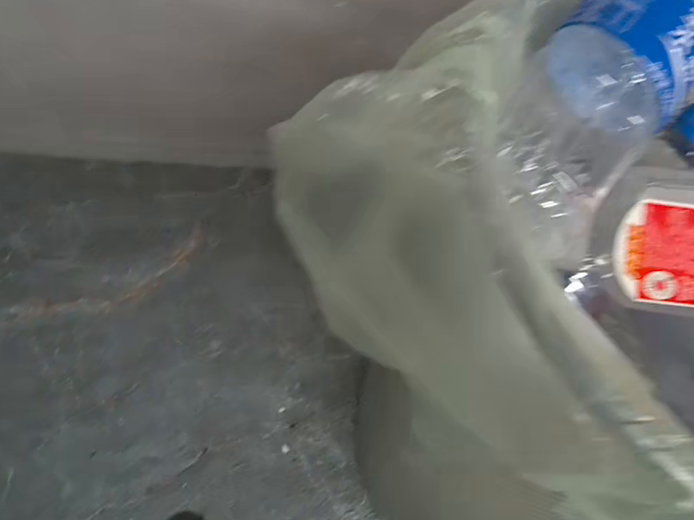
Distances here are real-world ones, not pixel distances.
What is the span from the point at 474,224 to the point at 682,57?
137 millimetres

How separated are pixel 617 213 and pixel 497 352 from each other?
0.367 feet

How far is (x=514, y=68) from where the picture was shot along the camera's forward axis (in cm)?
21.3

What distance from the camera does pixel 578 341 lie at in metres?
0.144

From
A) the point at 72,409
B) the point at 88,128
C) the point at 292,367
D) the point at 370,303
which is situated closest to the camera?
the point at 370,303

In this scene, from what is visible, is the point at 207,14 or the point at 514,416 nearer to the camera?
the point at 514,416

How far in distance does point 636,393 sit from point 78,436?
0.344m

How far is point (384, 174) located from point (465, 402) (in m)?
0.070

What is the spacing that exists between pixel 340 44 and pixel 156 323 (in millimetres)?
226

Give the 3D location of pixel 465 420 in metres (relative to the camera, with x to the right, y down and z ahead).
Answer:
(0.036, 0.045, 0.173)

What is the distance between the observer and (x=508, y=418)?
159mm

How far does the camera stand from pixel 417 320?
184 millimetres

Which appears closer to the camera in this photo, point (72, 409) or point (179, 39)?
point (72, 409)

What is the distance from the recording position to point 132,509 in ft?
1.244

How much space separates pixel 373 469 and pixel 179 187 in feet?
0.829

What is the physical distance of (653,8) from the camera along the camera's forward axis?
0.213 metres

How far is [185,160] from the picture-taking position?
503 mm

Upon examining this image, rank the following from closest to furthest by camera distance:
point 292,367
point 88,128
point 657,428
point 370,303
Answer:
point 657,428 < point 370,303 < point 292,367 < point 88,128

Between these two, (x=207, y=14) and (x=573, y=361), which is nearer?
(x=573, y=361)

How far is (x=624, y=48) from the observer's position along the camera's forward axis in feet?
0.695

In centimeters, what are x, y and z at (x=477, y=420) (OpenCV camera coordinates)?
(3.9, 4.4, 16.8)

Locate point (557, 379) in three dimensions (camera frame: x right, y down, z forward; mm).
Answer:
(56, 30, 147)

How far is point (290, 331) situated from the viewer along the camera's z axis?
1.465ft
